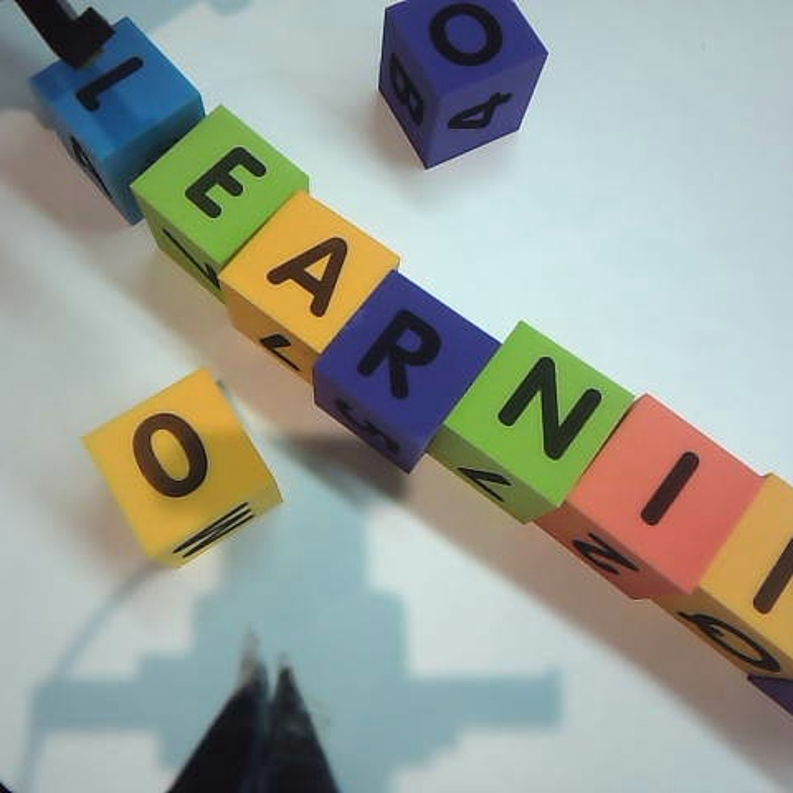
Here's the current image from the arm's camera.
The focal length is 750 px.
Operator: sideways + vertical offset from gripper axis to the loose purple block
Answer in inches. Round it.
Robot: 2 right / 1 up
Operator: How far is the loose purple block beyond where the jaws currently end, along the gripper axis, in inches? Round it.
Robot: 10
